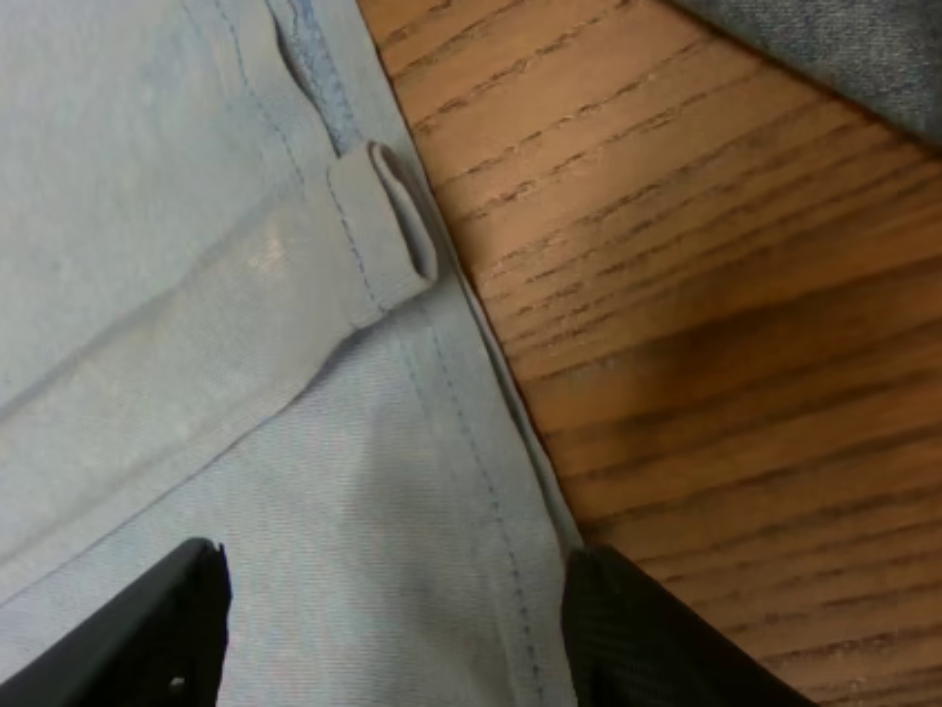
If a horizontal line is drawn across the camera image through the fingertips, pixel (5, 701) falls below it.
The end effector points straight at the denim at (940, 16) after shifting 0.07 m to the right and 0.07 m up.
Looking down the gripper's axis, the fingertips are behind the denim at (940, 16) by 0.03 m.
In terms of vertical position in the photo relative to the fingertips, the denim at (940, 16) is further up.
